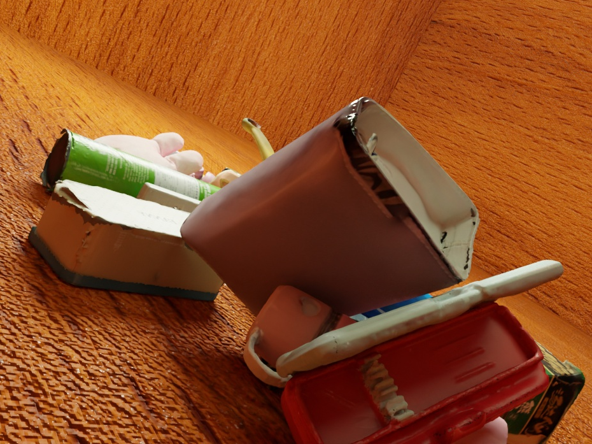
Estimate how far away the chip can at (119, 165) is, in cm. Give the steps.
Opposite edges: (60, 132), (216, 192)
True size across the view ≈ 19.6 cm
Apparent size = √((216 - 60)² + (192 - 132)²) = 167 px
Focal length ≈ 580 px
Depth = focal length · true size / apparent size = 580 · 19.6 / 167 = 68.1 cm
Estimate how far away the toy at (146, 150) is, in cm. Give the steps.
Opposite edges: (96, 138), (202, 175)
True size across the view ≈ 15.1 cm
Apparent size = √((202 - 96)² + (175 - 138)²) = 112 px
Depth = focal length · true size / apparent size = 580 · 15.1 / 112 = 78.2 cm
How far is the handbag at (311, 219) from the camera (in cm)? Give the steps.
Opposite edges: (241, 300), (441, 168)
True size across the view ≈ 19.4 cm
Apparent size = √((441 - 241)² + (300 - 168)²) = 240 px
Depth = focal length · true size / apparent size = 580 · 19.4 / 240 = 46.9 cm
